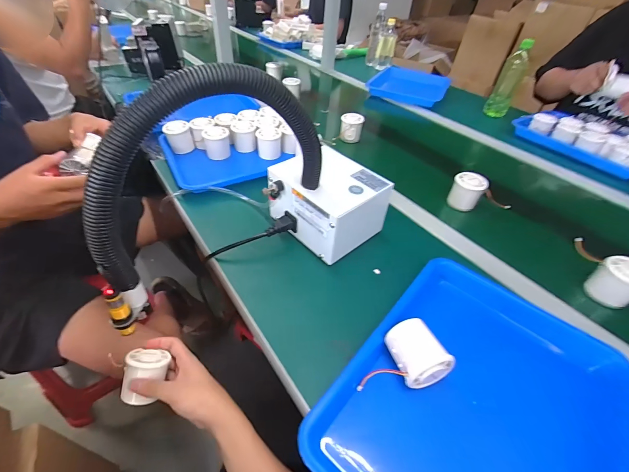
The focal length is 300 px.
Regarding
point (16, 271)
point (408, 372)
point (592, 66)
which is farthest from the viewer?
point (592, 66)

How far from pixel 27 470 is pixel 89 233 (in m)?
0.51

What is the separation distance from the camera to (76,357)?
61.9 cm

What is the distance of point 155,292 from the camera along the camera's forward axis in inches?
42.36

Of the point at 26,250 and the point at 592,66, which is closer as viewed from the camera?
the point at 26,250

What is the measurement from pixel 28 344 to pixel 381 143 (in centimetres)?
89.8

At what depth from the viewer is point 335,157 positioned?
523 millimetres

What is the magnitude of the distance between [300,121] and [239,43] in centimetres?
187.6

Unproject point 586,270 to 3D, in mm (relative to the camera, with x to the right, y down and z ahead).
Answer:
(430, 54, 483)

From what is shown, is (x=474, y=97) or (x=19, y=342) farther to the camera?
(x=474, y=97)

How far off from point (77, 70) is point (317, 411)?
4.208 ft

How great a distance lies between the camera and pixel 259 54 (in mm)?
1891

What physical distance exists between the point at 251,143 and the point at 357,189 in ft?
1.17

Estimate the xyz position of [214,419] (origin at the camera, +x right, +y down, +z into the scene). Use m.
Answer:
(-0.125, 0.227, 0.370)

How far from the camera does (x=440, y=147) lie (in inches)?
48.11

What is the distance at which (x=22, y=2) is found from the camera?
910 mm

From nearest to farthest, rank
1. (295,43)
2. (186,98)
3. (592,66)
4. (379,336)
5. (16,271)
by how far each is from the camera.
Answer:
(186,98) < (379,336) < (16,271) < (592,66) < (295,43)

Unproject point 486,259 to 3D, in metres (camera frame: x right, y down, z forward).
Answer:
(0.290, 0.040, 0.512)

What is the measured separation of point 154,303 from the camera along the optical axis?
1000mm

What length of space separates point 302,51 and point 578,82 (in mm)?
1140

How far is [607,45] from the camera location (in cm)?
95.4

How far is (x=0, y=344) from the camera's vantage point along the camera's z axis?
0.58 metres

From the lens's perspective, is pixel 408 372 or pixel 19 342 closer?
pixel 408 372
